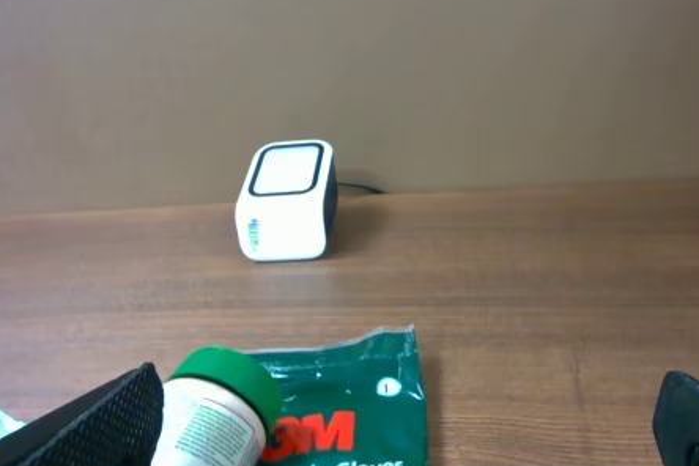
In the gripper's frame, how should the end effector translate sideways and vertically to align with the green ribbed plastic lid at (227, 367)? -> Left by 10.2 cm; down by 12.7 cm
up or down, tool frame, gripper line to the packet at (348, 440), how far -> Down by 17.2 cm
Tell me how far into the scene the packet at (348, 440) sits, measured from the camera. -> 29.3 cm
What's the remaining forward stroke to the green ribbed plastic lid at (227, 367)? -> 14.8 cm
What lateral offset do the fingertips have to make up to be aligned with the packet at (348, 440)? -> Left by 3.6 cm
